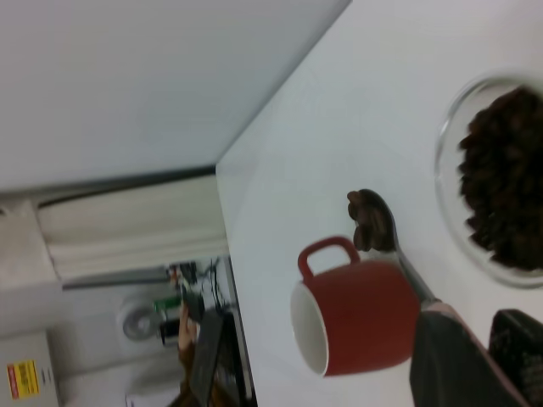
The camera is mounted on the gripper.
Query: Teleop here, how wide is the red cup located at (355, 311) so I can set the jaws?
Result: ~11 cm
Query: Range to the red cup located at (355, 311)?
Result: ~39 cm
